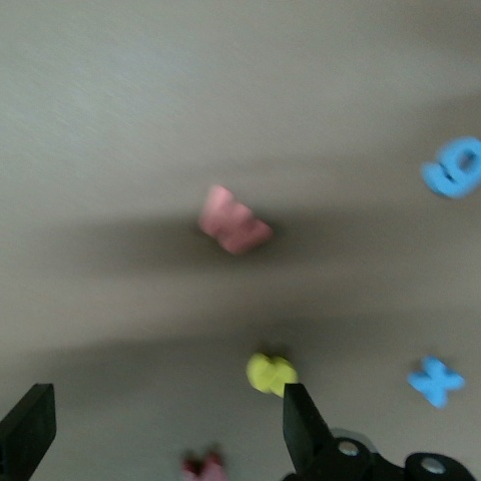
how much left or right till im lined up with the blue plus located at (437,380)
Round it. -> right 15 cm
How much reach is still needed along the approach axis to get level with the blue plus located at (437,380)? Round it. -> 6 cm
